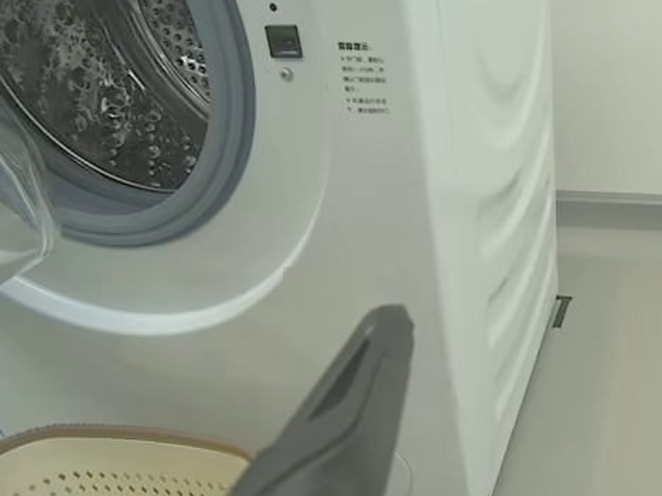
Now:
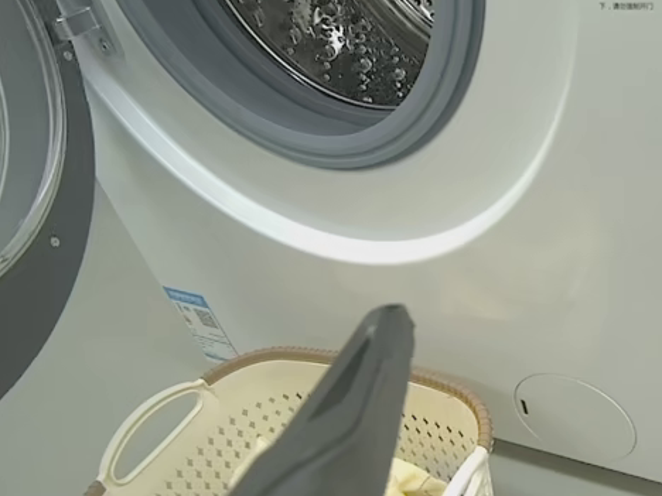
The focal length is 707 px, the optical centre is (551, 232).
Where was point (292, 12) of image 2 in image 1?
[77, 101]
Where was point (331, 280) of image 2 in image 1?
[111, 354]
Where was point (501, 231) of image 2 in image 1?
[274, 297]
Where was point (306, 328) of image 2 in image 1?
[81, 406]
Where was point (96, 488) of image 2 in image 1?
out of view
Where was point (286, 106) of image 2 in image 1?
[67, 189]
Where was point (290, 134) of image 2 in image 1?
[70, 215]
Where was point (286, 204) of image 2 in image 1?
[63, 282]
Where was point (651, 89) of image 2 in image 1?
[392, 175]
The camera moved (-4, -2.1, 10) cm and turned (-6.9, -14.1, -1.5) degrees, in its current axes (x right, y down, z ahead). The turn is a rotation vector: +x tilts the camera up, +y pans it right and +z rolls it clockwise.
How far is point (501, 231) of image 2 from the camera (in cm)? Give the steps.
Match in image 1: (274, 297)
Lens distortion: small
Corrected for the turn = (274, 297) rotated by (6.9, 14.1, 1.5) degrees = (461, 205)
Disparity in x = 461 − 501 = -40 px
Pixels from centre = 461 − 551 = -90 px
Depth = (focal length × move right − pixels from centre × move ahead) / disparity = (707 × (-4) − (-90) × 10) / (-40) = (-2828 − (-900)) / (-40) = -1928 / (-40) = 48.2 cm
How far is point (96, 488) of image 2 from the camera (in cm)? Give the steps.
Match in image 1: out of view, so can't triangulate
Depth by eye ≈ 51.6 cm
